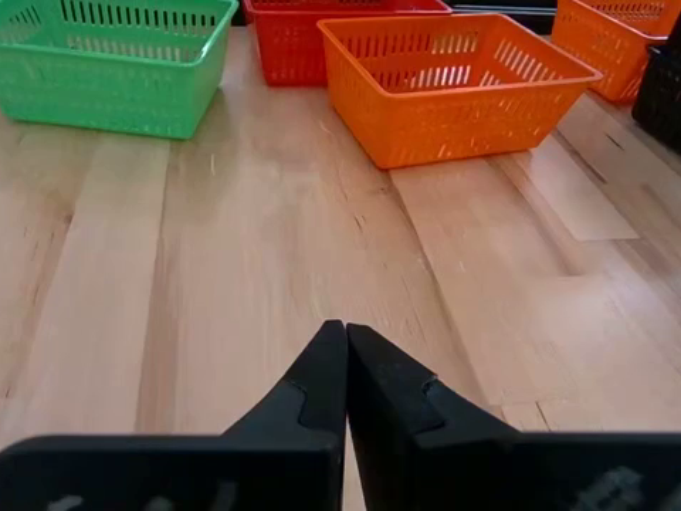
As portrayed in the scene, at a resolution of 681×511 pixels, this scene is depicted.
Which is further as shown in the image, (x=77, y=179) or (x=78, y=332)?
(x=77, y=179)

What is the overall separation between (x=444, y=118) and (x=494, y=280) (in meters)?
0.101

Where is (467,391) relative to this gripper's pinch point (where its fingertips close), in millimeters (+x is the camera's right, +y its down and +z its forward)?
(49, 36, 81)

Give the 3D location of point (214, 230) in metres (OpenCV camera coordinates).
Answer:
(-0.066, -0.013, 0.236)

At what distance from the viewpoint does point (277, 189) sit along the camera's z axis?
0.876ft

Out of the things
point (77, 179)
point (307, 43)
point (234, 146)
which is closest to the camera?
point (77, 179)

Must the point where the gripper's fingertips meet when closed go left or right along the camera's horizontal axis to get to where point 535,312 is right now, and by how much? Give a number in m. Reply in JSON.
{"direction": "right", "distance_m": 0.090}

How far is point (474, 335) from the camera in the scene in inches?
8.30

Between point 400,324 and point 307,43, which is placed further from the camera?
point 307,43

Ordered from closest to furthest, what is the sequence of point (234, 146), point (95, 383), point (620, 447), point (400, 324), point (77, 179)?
point (620, 447), point (95, 383), point (400, 324), point (77, 179), point (234, 146)

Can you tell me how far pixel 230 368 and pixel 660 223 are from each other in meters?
0.268

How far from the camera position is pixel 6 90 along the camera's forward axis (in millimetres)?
260

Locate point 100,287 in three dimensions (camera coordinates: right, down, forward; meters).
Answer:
(-0.109, 0.014, 0.201)

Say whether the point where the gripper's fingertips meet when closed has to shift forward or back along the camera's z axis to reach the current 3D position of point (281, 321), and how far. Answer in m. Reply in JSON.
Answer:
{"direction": "forward", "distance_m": 0.092}

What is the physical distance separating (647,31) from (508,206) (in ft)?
1.051

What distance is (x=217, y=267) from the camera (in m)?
0.219

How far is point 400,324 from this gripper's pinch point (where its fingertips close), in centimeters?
10.4

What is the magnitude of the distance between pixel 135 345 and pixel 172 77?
0.154 m

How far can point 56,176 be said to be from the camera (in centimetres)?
25.1

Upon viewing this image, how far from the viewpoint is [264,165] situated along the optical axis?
11.12 inches

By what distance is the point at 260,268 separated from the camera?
8.74 inches

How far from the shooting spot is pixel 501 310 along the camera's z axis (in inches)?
8.83

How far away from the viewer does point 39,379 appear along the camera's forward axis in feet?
0.545

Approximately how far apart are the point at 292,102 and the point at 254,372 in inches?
8.90

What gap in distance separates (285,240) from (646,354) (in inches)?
6.90

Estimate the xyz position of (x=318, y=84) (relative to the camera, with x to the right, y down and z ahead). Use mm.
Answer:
(-18, -134, 362)
